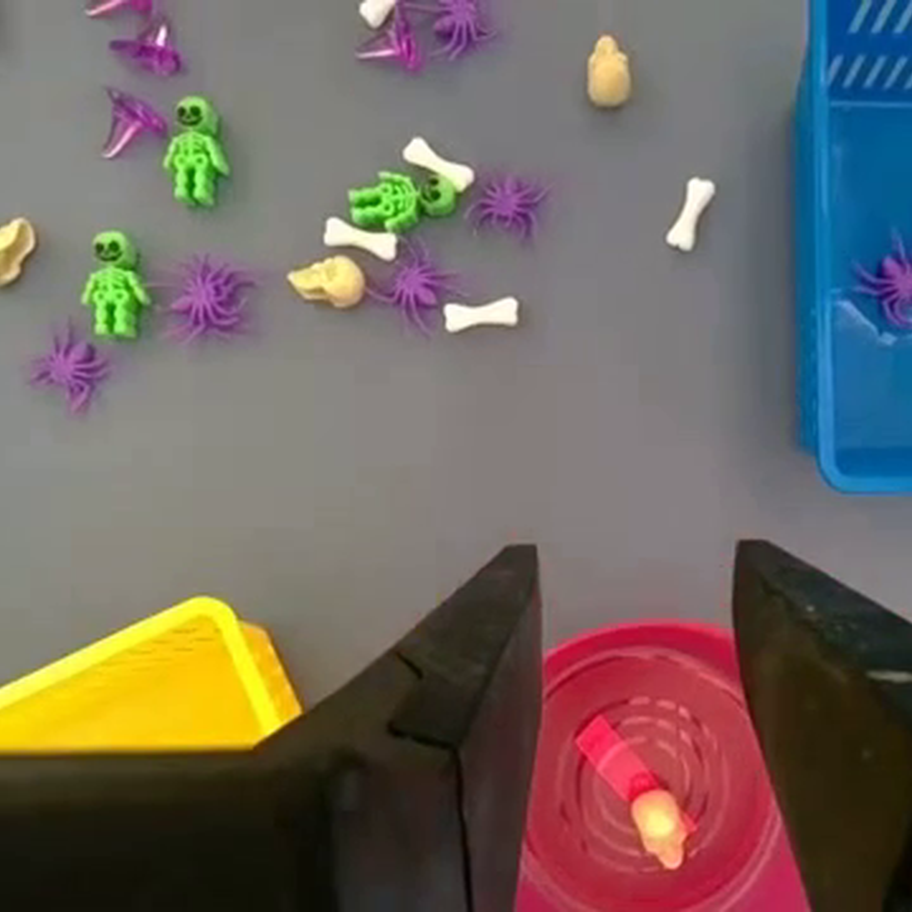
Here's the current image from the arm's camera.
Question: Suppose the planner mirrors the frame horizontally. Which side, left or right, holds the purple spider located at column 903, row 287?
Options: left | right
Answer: left

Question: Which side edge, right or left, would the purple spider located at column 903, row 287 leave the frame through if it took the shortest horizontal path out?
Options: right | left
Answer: right

